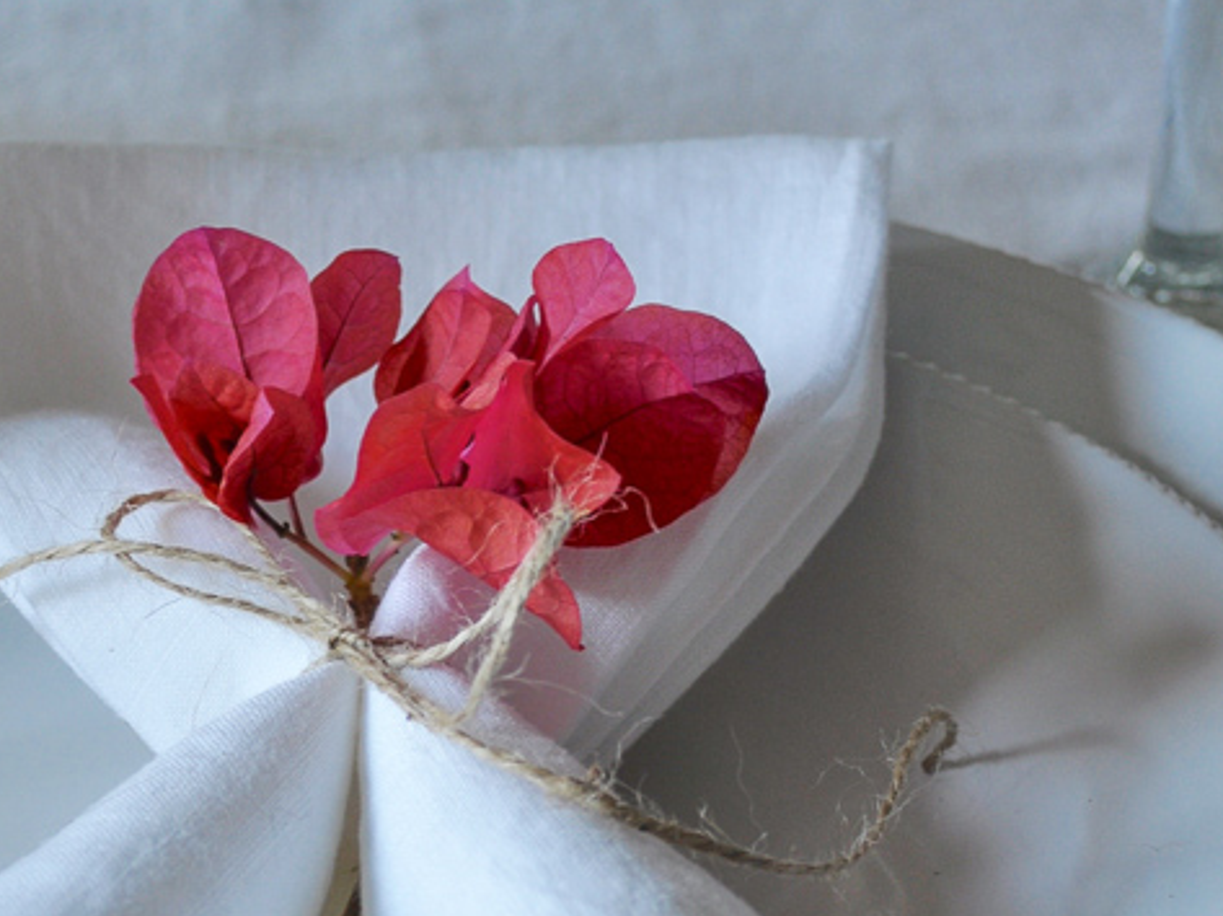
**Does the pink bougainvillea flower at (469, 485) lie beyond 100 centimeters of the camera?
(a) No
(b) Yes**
a

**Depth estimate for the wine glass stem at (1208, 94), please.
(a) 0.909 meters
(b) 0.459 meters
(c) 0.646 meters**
c

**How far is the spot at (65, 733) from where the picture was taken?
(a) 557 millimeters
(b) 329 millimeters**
a

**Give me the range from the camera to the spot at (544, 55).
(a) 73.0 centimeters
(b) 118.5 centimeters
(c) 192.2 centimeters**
a

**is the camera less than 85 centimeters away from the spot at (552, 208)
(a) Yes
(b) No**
a

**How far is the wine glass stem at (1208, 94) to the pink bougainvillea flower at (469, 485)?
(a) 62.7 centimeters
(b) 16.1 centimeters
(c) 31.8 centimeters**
b

